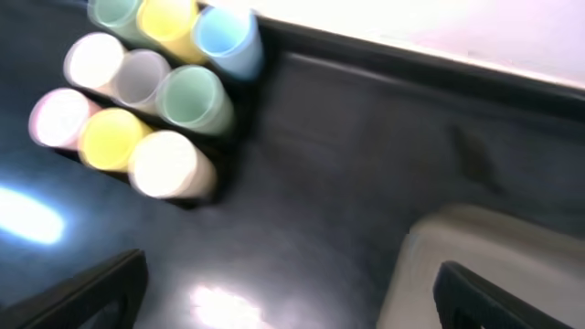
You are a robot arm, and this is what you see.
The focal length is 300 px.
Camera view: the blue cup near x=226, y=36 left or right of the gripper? left
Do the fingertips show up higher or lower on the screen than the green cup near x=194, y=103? lower
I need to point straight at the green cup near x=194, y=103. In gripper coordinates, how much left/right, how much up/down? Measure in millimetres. left: 125 millimetres and down: 29 millimetres
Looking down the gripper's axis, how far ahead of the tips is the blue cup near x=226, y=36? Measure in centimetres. 33.5 centimetres
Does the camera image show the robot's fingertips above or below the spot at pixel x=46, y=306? above
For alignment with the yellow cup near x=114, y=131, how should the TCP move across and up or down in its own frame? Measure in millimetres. left: 222 millimetres and down: 58 millimetres
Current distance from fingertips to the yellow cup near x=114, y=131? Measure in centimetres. 35.4 centimetres
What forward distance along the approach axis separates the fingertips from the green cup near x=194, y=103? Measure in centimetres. 29.0 centimetres
